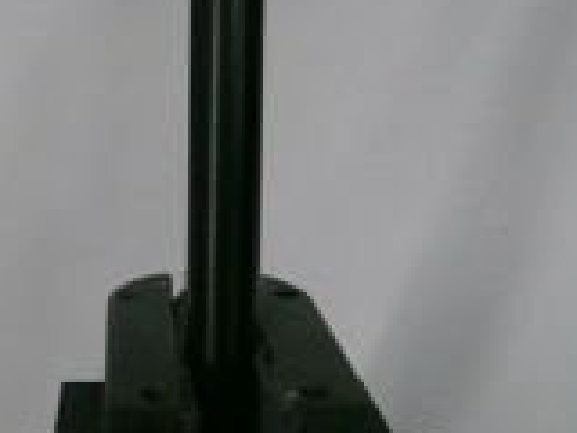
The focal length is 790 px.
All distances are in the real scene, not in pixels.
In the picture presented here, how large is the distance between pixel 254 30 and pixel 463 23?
13.5 centimetres

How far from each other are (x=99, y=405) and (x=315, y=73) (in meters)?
0.138

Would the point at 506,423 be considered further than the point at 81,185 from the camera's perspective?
No

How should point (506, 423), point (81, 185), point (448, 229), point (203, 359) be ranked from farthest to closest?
point (81, 185) > point (448, 229) > point (506, 423) > point (203, 359)

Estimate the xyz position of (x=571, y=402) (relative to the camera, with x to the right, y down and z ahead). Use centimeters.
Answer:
(5.3, 3.6, 16.1)

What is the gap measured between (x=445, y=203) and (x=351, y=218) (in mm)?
20

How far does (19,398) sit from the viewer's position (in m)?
0.176

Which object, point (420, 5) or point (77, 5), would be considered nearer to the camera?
point (420, 5)

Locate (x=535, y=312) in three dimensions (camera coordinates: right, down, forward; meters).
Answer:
(0.048, 0.020, 0.170)

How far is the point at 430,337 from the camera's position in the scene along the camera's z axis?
171 mm

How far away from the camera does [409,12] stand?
0.695 feet

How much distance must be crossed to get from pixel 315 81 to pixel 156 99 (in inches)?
1.65

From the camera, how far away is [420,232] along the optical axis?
18.2cm

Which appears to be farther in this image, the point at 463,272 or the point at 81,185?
the point at 81,185

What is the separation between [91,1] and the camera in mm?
234

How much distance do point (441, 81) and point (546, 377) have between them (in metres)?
0.075

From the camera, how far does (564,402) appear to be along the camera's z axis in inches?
6.33

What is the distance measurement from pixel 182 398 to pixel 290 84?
0.141m

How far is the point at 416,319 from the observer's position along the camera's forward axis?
173 millimetres

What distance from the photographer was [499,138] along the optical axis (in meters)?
0.191

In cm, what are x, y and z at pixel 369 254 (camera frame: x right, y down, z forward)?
(1.7, 0.9, 18.1)

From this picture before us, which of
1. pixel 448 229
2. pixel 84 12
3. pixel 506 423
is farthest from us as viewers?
pixel 84 12

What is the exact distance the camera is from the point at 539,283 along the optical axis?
173mm
